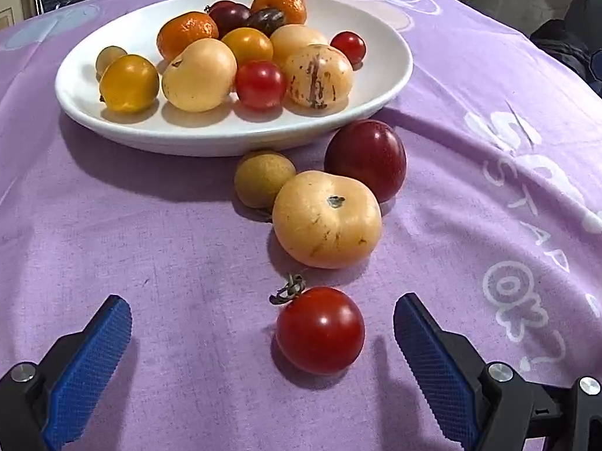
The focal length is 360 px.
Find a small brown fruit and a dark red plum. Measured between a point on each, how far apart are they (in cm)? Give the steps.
Small brown fruit: pixel (263, 178), depth ≈ 15.7 cm
Dark red plum: pixel (365, 159), depth ≈ 15.5 cm
Difference in the image plane ≈ 4.6 cm
Depth difference = 15.7 − 15.5 = 0.2 cm
Total distance = √(difference in the image plane² + depth difference²) = √(4.6² + 0.2²) = 4.6 cm
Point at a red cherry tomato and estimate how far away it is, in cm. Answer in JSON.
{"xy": [318, 329], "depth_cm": 10.8}
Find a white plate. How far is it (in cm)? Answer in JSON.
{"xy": [390, 60], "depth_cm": 23.3}
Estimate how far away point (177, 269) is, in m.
0.151
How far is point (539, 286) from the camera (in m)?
0.137
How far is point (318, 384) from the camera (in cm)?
11.8
